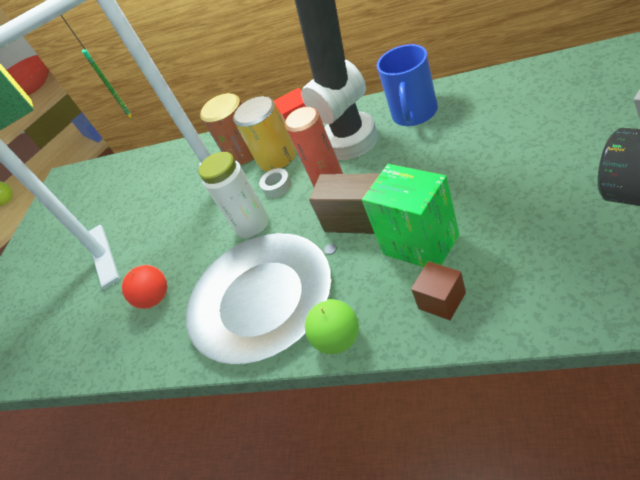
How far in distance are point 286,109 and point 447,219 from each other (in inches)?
16.35

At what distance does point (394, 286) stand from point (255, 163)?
40.2cm

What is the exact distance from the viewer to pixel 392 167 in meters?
0.708

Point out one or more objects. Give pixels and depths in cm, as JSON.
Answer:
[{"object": "can", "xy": [265, 133], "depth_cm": 90.6}, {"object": "jar", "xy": [233, 194], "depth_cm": 80.6}]

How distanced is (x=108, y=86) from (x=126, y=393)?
438 millimetres

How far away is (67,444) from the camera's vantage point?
69.52 inches

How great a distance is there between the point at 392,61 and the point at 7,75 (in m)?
0.574

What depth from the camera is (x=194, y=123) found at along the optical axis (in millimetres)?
1382

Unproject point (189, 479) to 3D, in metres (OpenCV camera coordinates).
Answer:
(-0.364, 0.668, 1.551)

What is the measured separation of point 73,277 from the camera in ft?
3.153

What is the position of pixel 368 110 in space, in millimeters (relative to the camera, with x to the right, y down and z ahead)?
(87, -232, 995)

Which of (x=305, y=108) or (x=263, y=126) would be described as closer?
(x=305, y=108)

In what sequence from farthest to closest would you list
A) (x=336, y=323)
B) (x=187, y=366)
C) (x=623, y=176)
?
(x=187, y=366), (x=336, y=323), (x=623, y=176)

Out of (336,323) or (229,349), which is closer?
(336,323)

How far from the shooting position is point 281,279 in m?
0.795

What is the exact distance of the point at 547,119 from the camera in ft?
2.736

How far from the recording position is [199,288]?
822mm

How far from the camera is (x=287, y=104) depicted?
99.7cm
